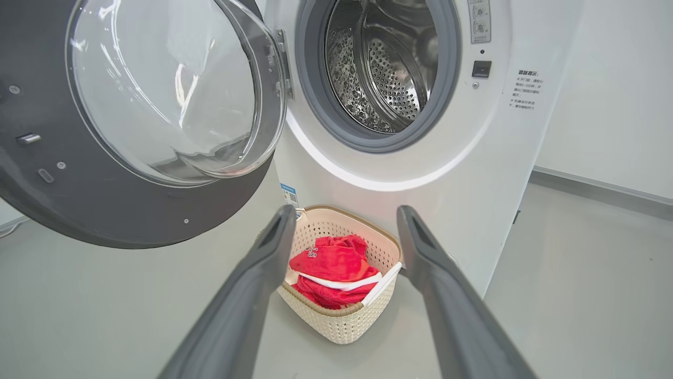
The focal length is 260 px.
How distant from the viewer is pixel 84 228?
295 mm

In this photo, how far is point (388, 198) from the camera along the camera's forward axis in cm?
53.3

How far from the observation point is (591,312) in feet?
1.688

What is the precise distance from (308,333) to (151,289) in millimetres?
426

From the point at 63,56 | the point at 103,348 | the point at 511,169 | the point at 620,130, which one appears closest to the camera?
the point at 63,56

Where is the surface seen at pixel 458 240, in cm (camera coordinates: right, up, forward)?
(23.1, -5.8, 49.0)

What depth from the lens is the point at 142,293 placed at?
639 mm

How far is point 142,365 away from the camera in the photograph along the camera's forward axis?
49.2cm

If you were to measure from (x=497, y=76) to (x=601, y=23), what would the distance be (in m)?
0.621

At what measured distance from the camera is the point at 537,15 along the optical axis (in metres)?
0.278

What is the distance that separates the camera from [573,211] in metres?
0.782

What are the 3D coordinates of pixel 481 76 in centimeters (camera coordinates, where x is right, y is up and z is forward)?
(20.3, 18.6, 35.6)

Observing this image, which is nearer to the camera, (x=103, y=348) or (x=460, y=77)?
(x=460, y=77)

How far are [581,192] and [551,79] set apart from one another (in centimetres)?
80.6

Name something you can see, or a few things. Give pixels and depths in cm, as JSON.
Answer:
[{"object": "steel drum", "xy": [388, 68], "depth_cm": 44.8}, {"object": "pale wall", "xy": [604, 94], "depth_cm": 68.2}, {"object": "basket", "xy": [341, 320], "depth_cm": 43.6}]

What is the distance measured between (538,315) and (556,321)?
0.108 feet

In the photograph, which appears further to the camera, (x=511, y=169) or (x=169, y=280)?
(x=169, y=280)

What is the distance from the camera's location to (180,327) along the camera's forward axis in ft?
1.836
